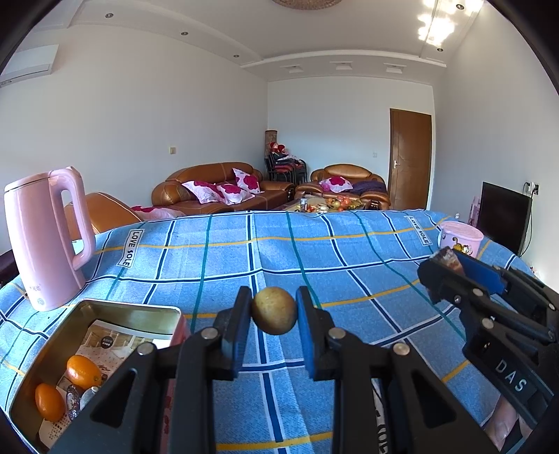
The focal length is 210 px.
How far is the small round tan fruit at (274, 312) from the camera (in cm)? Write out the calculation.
Physical size ≈ 2.6 cm
Edges: (274, 286), (274, 335)
Size in pixels = 335 - 286 = 49 px
Distance from the camera = focal length * physical size / size in pixels = 210 * 2.6 / 49 = 11.1 cm
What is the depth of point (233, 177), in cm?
303.2
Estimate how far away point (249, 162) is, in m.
3.873
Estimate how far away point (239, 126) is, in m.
3.427
